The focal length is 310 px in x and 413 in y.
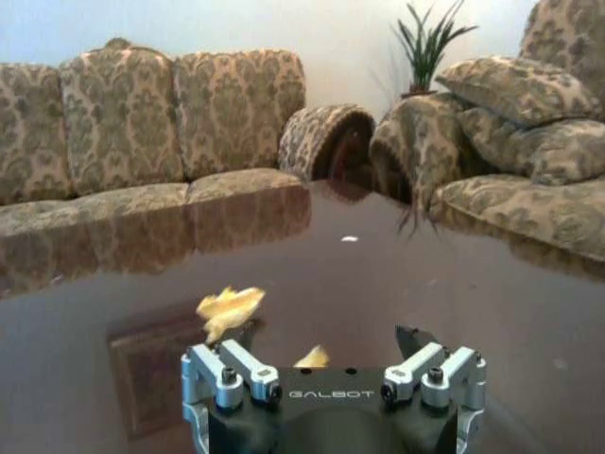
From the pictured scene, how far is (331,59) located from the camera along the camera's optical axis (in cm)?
222.4

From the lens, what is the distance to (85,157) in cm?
155.2

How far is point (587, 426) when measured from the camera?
25.2cm

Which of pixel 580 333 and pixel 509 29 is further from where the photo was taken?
pixel 509 29

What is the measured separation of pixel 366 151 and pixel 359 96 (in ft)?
3.47

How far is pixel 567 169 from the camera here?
87.4 cm

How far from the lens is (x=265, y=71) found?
5.876 feet

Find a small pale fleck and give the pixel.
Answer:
[349,238]

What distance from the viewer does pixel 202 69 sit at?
5.588ft

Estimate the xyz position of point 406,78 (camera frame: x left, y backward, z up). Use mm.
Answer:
(-810, -2446, 917)

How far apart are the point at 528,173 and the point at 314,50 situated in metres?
1.60

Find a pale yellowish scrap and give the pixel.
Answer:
(229, 305)

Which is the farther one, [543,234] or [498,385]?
[543,234]

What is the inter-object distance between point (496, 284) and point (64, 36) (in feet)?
7.40

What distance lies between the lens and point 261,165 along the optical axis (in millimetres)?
1803

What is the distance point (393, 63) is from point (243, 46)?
1158mm

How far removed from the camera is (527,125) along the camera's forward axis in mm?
956

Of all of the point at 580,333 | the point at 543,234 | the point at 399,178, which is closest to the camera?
the point at 580,333

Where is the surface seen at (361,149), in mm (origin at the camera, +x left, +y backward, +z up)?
(-258, -1395, 280)
